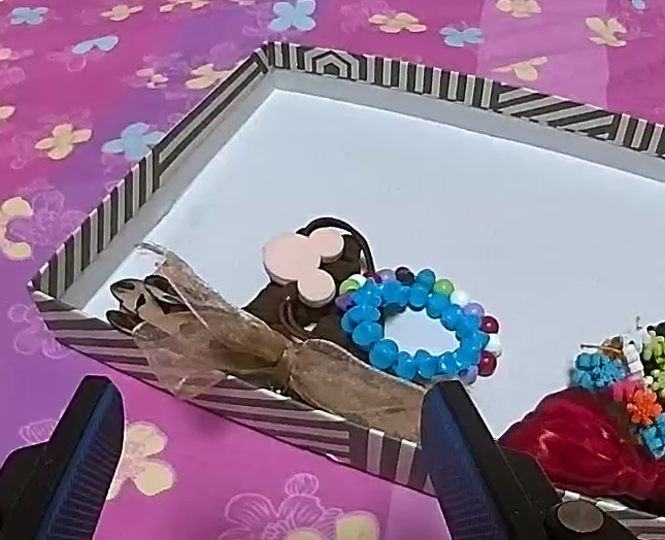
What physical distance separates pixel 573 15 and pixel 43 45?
1.517ft

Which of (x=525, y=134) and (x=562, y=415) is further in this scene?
(x=525, y=134)

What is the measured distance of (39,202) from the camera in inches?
12.63

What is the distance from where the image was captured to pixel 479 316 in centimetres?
26.6

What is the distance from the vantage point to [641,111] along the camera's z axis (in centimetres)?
40.1

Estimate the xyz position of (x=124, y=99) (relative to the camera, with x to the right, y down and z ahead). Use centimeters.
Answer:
(-14.5, -12.0, 41.7)

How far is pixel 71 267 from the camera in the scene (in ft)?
0.871

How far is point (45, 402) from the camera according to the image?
24.8 cm

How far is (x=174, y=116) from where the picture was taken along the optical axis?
0.400 meters

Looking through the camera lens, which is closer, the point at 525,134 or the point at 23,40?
the point at 525,134

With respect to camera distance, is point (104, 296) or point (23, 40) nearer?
point (104, 296)

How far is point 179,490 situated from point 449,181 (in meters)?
0.212

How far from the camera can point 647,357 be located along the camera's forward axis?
237 millimetres

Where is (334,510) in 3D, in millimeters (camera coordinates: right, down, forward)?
(2, 87, 219)

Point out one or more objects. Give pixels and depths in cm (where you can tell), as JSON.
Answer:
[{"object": "red bow", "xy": [629, 461], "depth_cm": 20.0}, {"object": "pink mouse-shaped hair tie", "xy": [309, 262]}, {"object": "blue bead bracelet", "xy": [412, 327]}, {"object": "brown gauze bow", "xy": [237, 347], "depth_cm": 21.4}, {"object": "striped-rim white tray", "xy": [588, 121], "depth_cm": 33.4}]

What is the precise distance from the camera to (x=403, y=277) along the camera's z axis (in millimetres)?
281

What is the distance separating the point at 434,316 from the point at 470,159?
119 mm

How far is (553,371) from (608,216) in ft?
0.359
